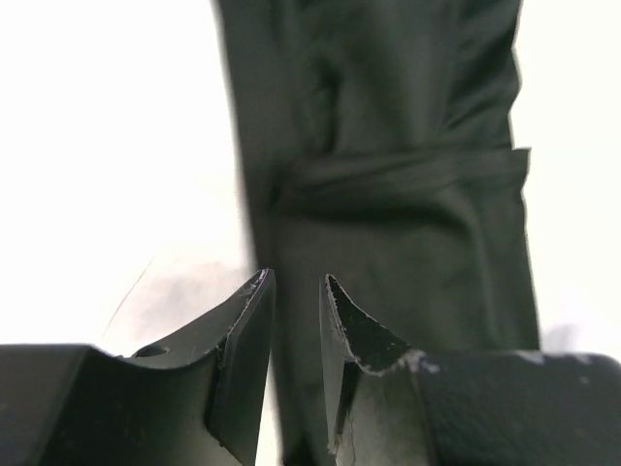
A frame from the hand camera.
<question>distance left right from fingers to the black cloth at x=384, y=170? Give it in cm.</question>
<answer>4.7 cm right</answer>
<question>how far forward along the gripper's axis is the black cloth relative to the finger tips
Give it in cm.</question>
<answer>About 8.4 cm</answer>
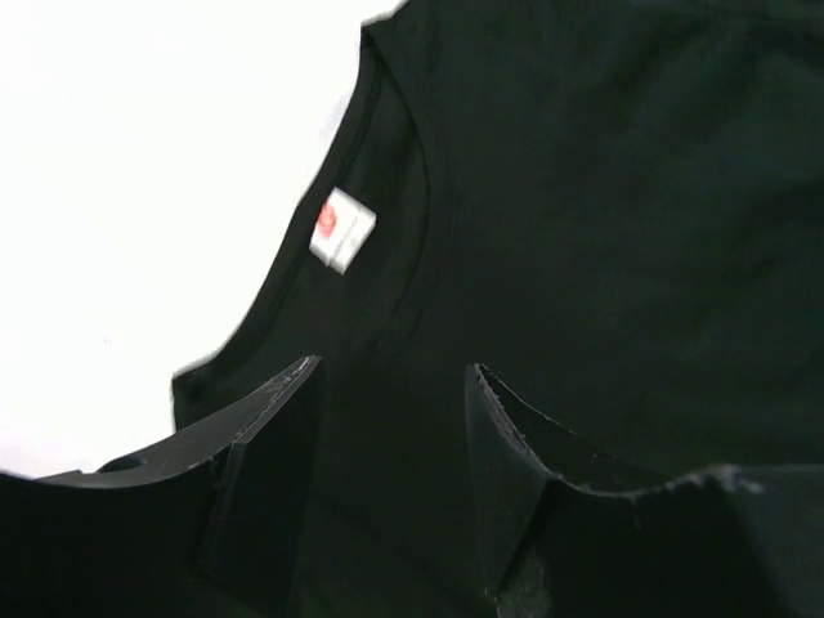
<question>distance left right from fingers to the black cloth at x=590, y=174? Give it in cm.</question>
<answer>9.7 cm right</answer>
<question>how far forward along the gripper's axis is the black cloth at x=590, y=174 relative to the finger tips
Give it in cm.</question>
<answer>About 14.3 cm</answer>
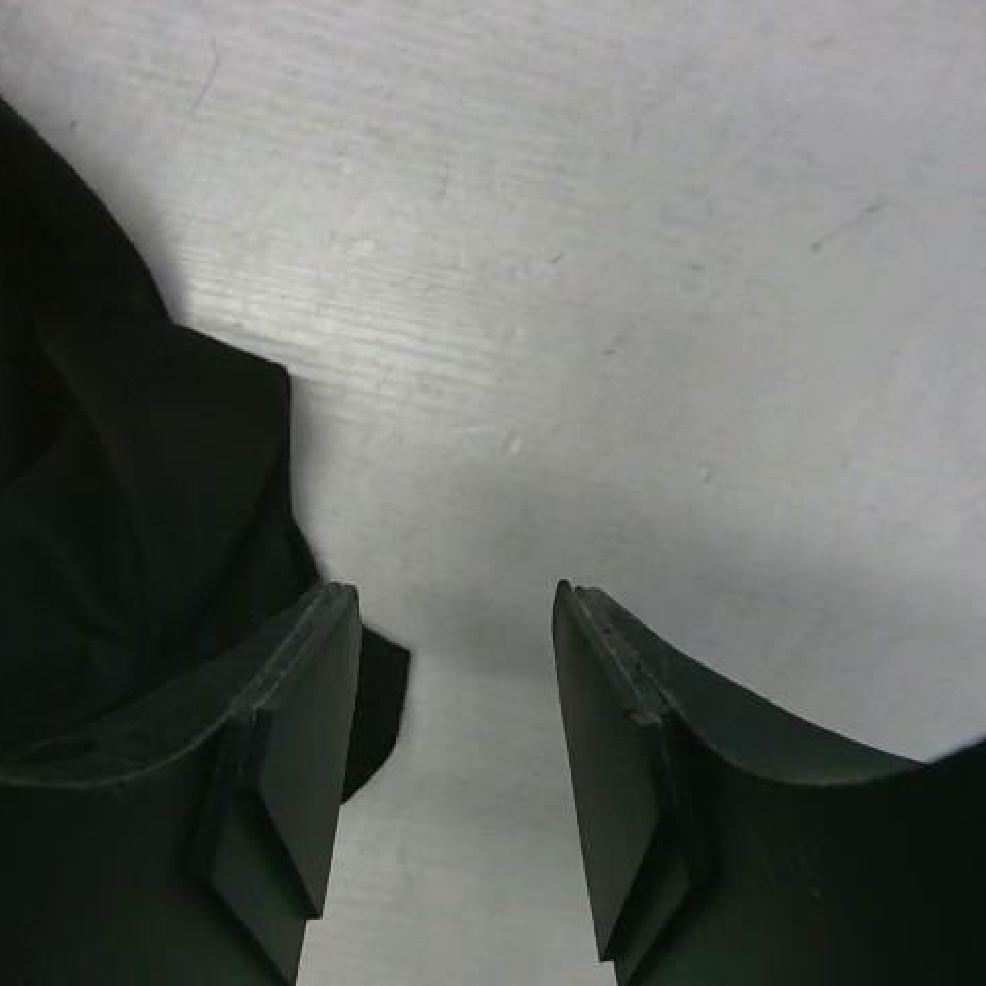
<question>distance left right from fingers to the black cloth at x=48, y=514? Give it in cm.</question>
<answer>9.7 cm left</answer>
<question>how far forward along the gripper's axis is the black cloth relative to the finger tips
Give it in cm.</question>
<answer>About 4.0 cm</answer>
